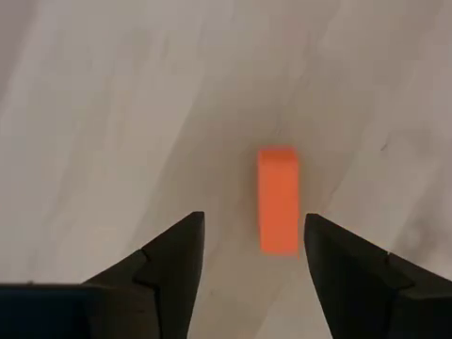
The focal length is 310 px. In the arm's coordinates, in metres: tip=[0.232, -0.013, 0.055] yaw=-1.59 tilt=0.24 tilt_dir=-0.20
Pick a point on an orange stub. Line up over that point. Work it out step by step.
Orange stub: pixel (279, 197)
Where the gripper would land: (238, 193)
Gap right in the image: about 0.022 m
Gap up in the image: about 0.000 m
Image right, in the arm's axes = (cos(yaw), sin(yaw)) = (cos(-1.59), sin(-1.59)) = (-0.019, -1.000)
Image up, in the arm's axes = (-sin(yaw), cos(yaw)) = (1.000, -0.019)
Move = gap right * image right + gap up * image up = 0.022 * (-0.019, -1.000) + 0.000 * (1.000, -0.019) = (0.000, -0.022) m
New position = tip + move = (0.232, -0.013) + (0.000, -0.022) = (0.232, -0.035) m
Distance to move = sqrt(0.000^2 + (-0.022)^2) = 0.022 m
Lined up before moving (within 0.02 m)? 0.022 >= 0.02, so no
